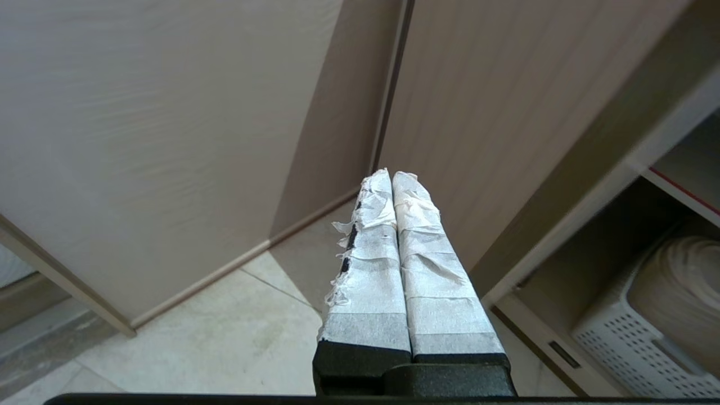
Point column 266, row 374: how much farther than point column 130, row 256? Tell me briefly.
That's about 5.4 inches.
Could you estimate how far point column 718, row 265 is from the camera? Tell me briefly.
Point column 718, row 265 sits about 23.3 inches away.
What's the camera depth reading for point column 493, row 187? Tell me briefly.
Around 26.8 inches.
